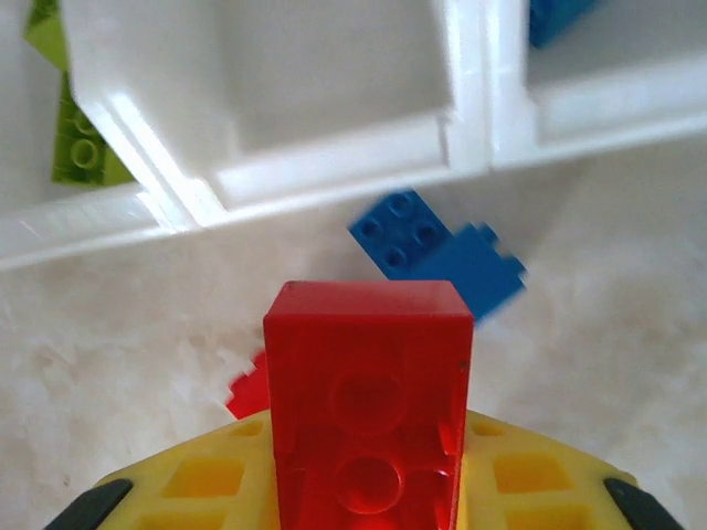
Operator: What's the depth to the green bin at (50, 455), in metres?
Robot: no green bin visible
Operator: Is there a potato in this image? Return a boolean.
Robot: false
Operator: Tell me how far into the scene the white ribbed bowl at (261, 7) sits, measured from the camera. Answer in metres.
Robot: white ribbed bowl not visible
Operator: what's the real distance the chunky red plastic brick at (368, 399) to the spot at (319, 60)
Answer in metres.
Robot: 0.182 meters
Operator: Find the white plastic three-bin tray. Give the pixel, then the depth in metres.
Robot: (331, 182), 0.169 meters
